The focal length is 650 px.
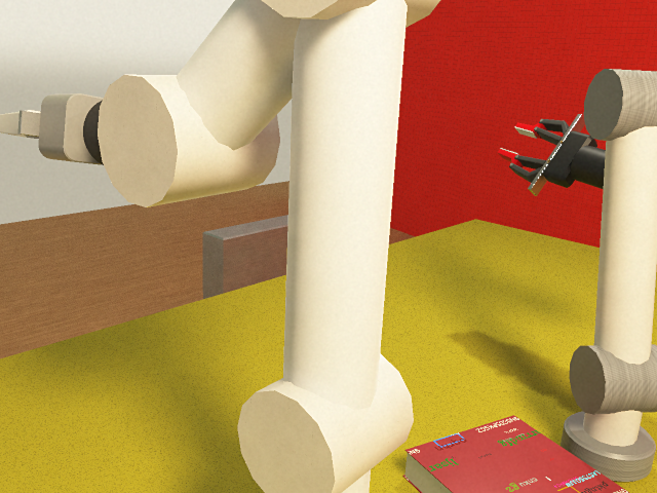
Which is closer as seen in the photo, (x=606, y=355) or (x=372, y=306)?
(x=372, y=306)

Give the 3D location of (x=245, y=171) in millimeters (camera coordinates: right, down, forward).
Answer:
(-64, -59, 503)

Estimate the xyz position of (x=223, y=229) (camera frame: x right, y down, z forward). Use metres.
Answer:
(-0.278, -0.045, 1.710)

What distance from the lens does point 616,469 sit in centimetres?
71.3

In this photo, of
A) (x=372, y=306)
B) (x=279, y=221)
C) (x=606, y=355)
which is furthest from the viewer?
(x=279, y=221)

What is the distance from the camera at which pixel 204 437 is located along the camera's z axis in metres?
0.766

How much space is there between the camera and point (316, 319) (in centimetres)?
44.5

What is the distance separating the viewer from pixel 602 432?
28.76 inches

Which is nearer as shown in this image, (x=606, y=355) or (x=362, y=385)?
(x=362, y=385)

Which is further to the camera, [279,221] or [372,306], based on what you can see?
[279,221]

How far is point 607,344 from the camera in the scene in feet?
2.346

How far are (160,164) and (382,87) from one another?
16.5cm

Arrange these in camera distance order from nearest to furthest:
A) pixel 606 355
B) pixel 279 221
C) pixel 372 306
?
pixel 372 306 → pixel 606 355 → pixel 279 221

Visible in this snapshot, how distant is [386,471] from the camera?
719mm

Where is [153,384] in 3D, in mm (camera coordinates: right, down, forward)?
(-237, 187, 878)

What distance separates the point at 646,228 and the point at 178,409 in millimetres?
592

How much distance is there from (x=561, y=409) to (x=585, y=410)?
142 mm

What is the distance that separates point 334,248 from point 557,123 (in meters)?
0.667

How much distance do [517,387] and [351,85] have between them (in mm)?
653

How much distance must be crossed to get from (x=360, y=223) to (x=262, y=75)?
11.8cm

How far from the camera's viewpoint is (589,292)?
1319 mm

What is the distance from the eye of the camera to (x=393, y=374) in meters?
0.513

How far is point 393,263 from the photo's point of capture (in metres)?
1.437
